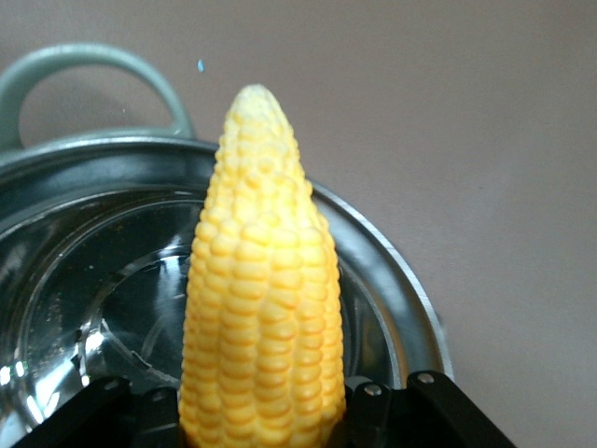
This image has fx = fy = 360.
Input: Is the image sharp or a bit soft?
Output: A bit soft and grainy.
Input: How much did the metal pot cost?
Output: Can't tell from the photo.
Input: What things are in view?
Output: An ear of yellow corn, a shiny metal pot or bowl with a pale green handle, black gripper fingers and a plain brownish surface.
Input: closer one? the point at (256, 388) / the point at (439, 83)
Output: the point at (256, 388)
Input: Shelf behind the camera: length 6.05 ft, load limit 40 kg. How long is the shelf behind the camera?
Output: The shelf behind the camera is 6.05 ft long.
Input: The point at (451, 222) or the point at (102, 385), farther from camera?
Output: the point at (451, 222)
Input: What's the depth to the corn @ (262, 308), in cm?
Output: approximately 9.2 cm
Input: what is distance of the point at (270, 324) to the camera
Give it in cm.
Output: approximately 9.3 cm
